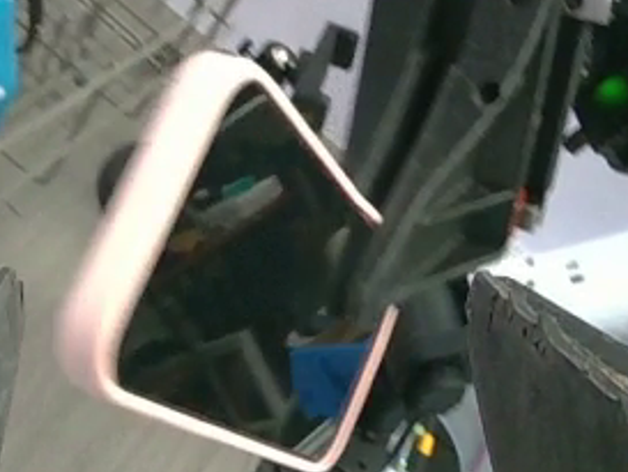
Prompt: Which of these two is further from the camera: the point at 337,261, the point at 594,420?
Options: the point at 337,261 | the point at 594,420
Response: the point at 337,261

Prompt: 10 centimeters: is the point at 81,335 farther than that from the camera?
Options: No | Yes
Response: Yes

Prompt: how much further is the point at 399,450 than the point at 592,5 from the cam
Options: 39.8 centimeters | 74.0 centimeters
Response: 39.8 centimeters

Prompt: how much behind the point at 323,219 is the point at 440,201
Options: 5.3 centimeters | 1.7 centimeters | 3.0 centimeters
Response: 5.3 centimeters

